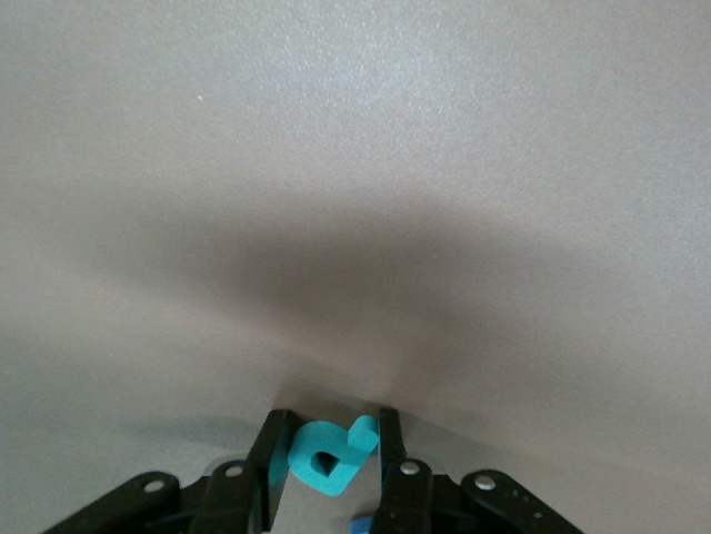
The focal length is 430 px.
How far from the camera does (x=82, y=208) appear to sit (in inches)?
5.34

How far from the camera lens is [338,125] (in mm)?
129

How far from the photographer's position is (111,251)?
0.139m

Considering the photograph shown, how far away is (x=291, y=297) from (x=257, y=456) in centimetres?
4.9

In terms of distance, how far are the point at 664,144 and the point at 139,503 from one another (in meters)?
0.175

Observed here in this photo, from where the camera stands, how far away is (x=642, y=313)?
144 millimetres

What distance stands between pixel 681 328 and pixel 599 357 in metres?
0.029

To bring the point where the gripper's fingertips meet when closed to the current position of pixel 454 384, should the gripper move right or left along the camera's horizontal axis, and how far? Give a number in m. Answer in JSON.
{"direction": "right", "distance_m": 0.044}

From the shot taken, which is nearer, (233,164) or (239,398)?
(233,164)

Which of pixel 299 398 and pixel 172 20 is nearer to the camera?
pixel 172 20

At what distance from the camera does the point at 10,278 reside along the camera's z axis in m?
0.142

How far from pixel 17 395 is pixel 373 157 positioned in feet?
0.496

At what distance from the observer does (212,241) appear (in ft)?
0.453

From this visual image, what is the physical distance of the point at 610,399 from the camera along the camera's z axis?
15.2 cm

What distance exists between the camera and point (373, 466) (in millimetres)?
160

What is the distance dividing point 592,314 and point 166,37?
15.8 cm

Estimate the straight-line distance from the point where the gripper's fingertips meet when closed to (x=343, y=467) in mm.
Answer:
14

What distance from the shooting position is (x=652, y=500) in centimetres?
16.3

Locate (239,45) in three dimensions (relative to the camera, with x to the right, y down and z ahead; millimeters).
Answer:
(-34, -65, 123)

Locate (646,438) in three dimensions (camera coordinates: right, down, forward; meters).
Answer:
(0.105, 0.061, 0.156)

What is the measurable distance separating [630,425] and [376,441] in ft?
0.304

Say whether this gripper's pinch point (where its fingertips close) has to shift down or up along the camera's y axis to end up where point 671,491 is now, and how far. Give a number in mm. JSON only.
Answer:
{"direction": "down", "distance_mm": 21}

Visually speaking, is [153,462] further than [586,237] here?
Yes

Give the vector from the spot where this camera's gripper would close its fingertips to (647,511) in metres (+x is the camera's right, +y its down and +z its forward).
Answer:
(0.121, 0.030, 0.000)

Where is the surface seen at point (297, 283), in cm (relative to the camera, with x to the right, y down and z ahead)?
(-2.0, 0.4, 14.1)
